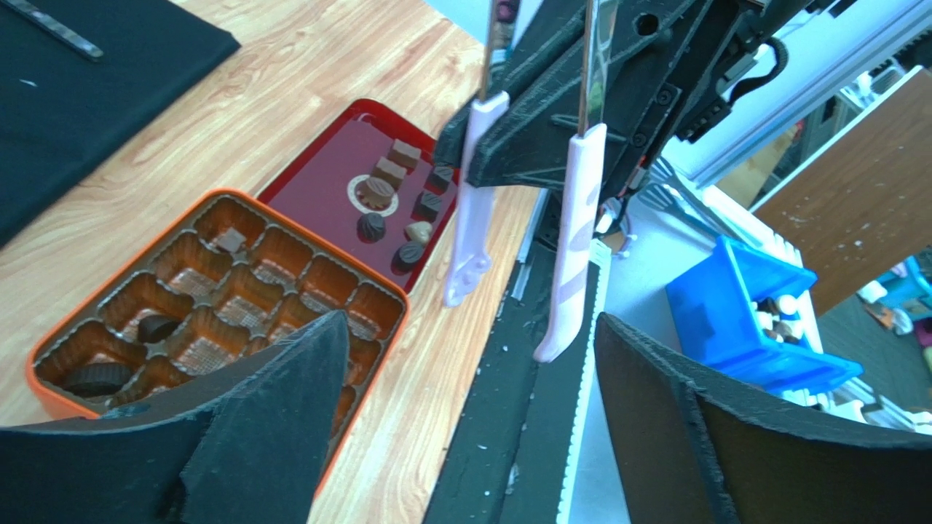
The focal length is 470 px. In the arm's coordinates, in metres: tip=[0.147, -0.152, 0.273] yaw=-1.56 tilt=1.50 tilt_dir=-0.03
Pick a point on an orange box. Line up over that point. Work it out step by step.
Orange box: at (360, 361)
Where the gripper would land: (306, 478)
Offset right in the picture ≈ 0.019 m
Offset up in the picture ≈ 0.084 m
Picture right, in the arm's axes = (cos(yaw), sin(yaw)) = (cos(-1.56), sin(-1.56)) = (0.011, -1.000)
Picture up, in the arm's axes = (-sin(yaw), cos(yaw)) = (1.000, 0.011)
Move = offset right · picture right + offset up · picture up = 0.019 · (0.011, -1.000) + 0.084 · (1.000, 0.011) = (0.084, -0.018) m
Target = tip + move = (0.147, -0.152) + (0.084, -0.018) = (0.231, -0.170) m
Length of the move = √(0.084² + (-0.018)²) = 0.086 m
Lined up before moving (within 0.02 m)? 0.086 ≥ 0.02, so no
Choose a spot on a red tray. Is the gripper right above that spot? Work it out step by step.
Red tray: at (328, 164)
Where the gripper would land: (306, 478)
Offset right in the picture ≈ -0.042 m, ignoring height (the point only appears right of the landing spot because of the viewpoint)
Offset up in the picture ≈ 0.306 m
Picture right, in the arm's axes = (cos(yaw), sin(yaw)) = (cos(-1.56), sin(-1.56)) = (0.011, -1.000)
Picture up, in the arm's axes = (-sin(yaw), cos(yaw)) = (1.000, 0.011)
Move = offset right · picture right + offset up · picture up = -0.042 · (0.011, -1.000) + 0.306 · (1.000, 0.011) = (0.306, 0.045) m
Target = tip + move = (0.147, -0.152) + (0.306, 0.045) = (0.453, -0.107) m
Length of the move = √(0.306² + 0.045²) = 0.309 m
Lined up (within 0.02 m)? 0.309 ≥ 0.02, so no
